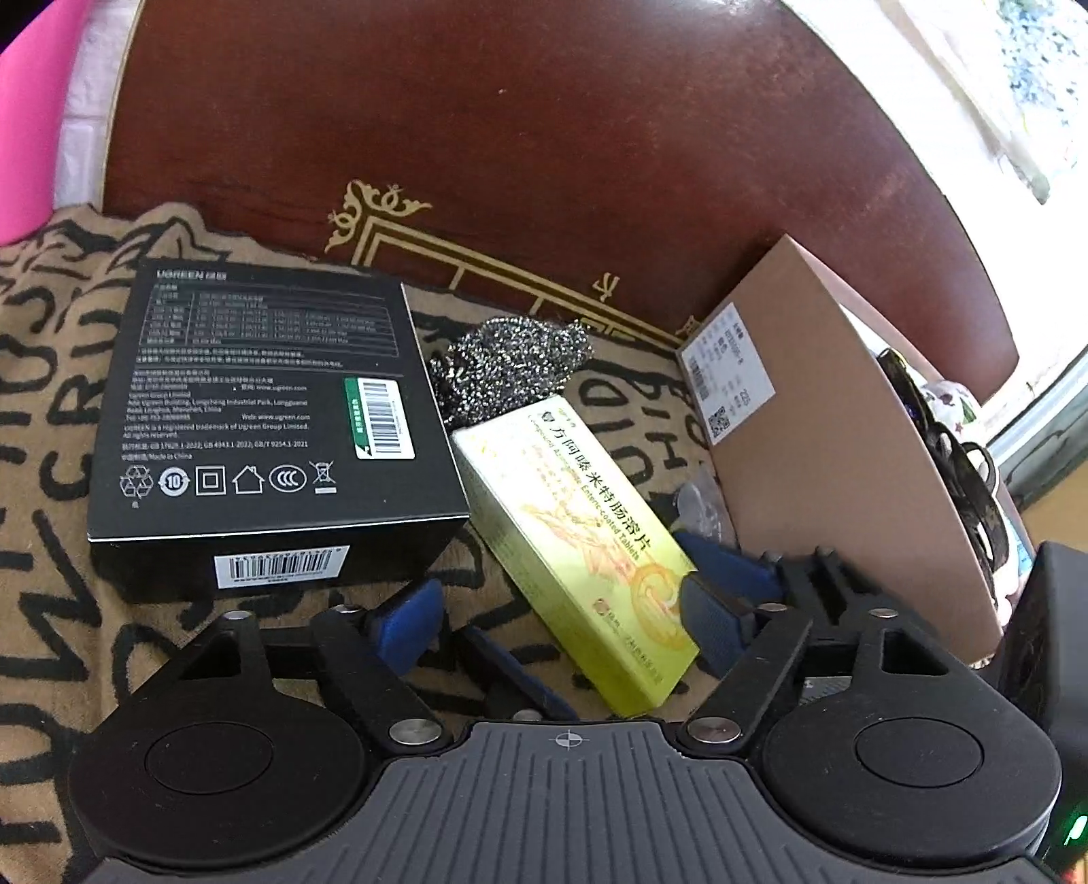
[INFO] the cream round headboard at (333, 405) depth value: Not visible.
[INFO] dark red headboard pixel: (545, 150)
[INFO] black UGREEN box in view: Yes.
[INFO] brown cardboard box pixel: (837, 449)
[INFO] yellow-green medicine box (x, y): (579, 545)
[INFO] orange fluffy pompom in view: No.
